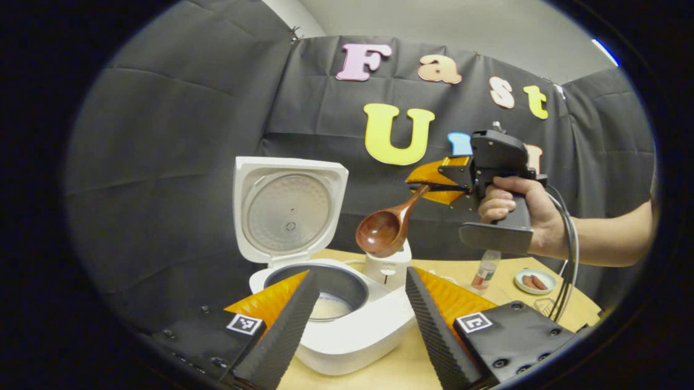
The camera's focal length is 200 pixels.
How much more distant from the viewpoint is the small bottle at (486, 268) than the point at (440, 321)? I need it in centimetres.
43.1 cm.
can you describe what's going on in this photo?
a person is using a hand-held gripper with orange jaws to hold a brown ladle near an open white rice cooker on a light wooden table. another gripper's jaws are in the foreground, and a small bottle and a dish of food sit off to the right. colorful letters are stuck on the dark backdrop behind it all.
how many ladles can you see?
just one
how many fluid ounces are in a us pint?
there are 16 us fluid ounces in a us pint.
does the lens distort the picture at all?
yes, it's a wide fisheye-style view with black, rounded edges around the scene.
